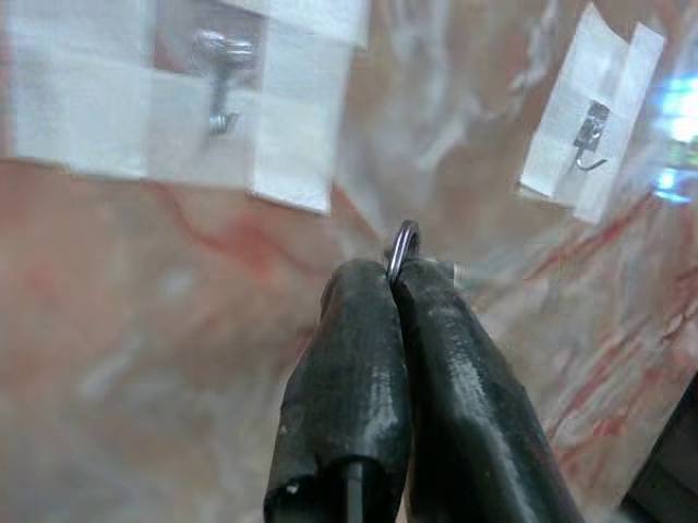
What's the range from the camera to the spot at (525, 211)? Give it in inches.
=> 10.1 in
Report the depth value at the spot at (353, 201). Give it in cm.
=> 19.2 cm
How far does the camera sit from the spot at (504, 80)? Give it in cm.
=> 20.9 cm
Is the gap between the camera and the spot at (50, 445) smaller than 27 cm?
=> yes
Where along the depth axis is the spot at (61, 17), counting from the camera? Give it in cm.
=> 12.0 cm
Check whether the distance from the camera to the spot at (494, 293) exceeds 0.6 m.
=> no
